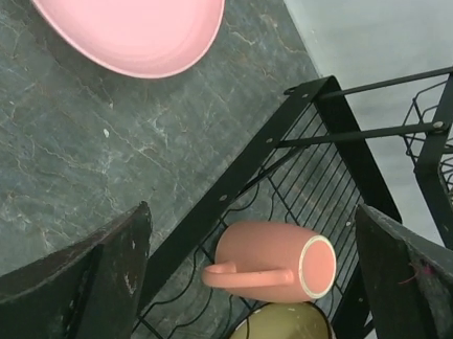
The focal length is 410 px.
**which way does the dish rack near x=307, y=167 move in the image to get to the salmon-pink mug, up or down?**
down

**Does the salmon-pink mug measure more than 40 mm in width? (yes/no)**
yes

**Without touching the camera, which way should the dish rack near x=307, y=167 be moved sideways so that it's centred horizontally in the frame?**
left

**To end up at the dish rack near x=307, y=167, does the salmon-pink mug have to move farther from the camera or closer to it?**
farther

